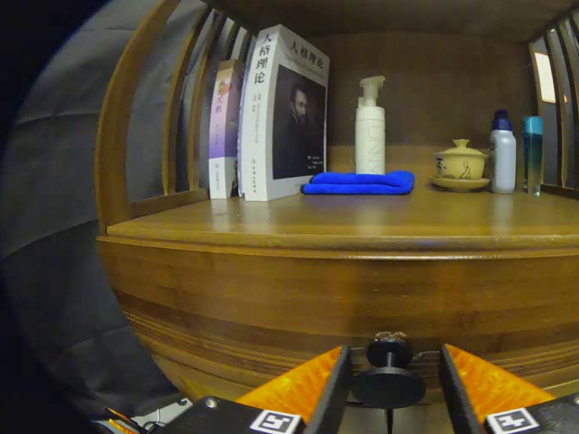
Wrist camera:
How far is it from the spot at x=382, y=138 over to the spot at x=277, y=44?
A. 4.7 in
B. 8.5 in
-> B
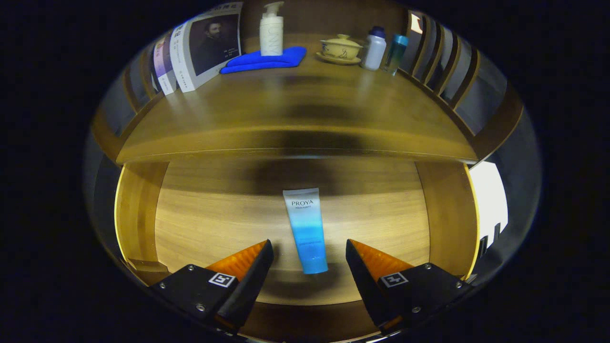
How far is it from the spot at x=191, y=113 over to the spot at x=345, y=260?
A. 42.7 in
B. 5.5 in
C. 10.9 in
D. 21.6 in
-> C
